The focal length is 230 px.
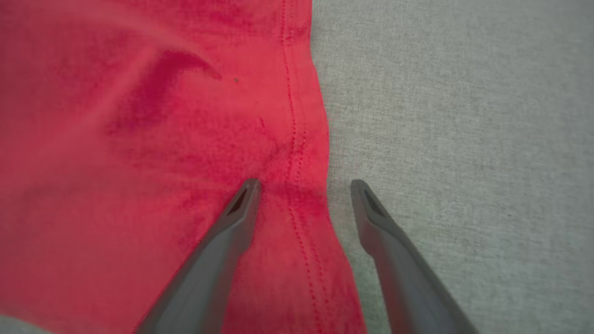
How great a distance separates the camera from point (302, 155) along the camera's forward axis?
0.356 feet

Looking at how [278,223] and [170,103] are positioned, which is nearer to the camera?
[278,223]

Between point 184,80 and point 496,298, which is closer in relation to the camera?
point 496,298

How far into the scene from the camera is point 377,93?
0.13 metres

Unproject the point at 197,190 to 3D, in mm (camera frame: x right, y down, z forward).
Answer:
(-46, 11, 107)

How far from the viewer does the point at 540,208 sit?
103 mm

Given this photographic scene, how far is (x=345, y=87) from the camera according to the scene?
0.13 m

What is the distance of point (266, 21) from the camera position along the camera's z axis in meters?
0.14

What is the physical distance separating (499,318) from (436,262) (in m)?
0.03

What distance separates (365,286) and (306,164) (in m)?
0.06

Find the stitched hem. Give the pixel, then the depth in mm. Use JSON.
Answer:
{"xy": [297, 139], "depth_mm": 110}

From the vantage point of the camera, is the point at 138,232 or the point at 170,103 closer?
the point at 138,232

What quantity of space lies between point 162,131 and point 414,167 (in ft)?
0.42

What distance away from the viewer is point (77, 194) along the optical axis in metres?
0.10

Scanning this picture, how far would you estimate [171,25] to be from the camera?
5.49 inches

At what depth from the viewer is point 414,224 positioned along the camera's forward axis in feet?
0.33

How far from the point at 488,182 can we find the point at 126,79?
0.620 feet

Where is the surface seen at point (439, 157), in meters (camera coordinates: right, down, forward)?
(0.071, -0.004, 0.113)
